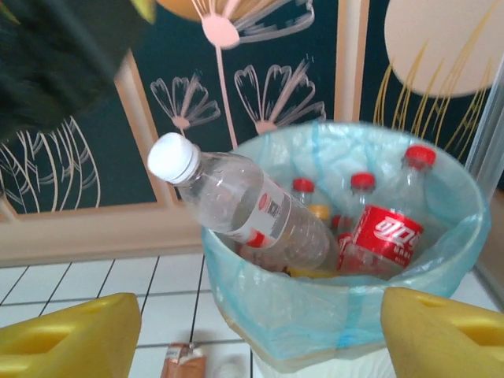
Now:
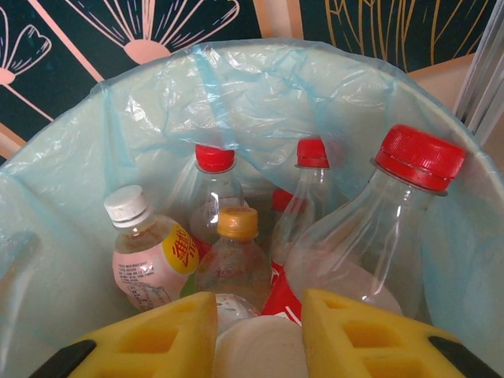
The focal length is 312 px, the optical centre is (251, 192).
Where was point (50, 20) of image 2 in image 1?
[226, 102]
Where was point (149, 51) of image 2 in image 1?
[268, 128]
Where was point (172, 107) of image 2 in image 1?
[296, 147]
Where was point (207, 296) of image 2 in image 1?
on the gripper
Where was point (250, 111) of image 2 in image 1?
[333, 158]
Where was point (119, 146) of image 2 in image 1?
[264, 160]
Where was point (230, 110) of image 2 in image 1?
[323, 156]
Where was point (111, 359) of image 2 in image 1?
on the gripper
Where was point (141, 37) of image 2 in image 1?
[267, 120]
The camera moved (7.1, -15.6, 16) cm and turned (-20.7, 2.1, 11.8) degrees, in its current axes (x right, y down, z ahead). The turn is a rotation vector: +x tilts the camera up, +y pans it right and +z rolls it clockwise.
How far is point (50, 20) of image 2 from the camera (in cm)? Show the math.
Same point in image 1: (226, 102)
Lens distortion: small
Without the rotation = (226, 102) rotated by (20.7, -2.1, -11.8) degrees = (174, -31)
Disparity in x = 174 - 50 = 124 px
Pixels from centre = 174 - 251 = -77 px
Depth = (focal length * move right - pixels from centre * move ahead) / disparity = (312 * 7.1 - (-77) * 16) / 124 = (2215.2 - (-1232)) / 124 = 3447.2 / 124 = 27.8 cm
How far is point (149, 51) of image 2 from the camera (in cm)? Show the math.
Same point in image 1: (268, 128)
Lens distortion: small
Without the rotation = (268, 128) rotated by (20.7, -2.1, -11.8) degrees = (230, -6)
Disparity in x = 230 - 149 = 81 px
Pixels from centre = 230 - 251 = -21 px
Depth = (focal length * move right - pixels from centre * move ahead) / disparity = (312 * 7.1 - (-21) * 16) / 81 = (2215.2 - (-336)) / 81 = 2551.2 / 81 = 31.5 cm
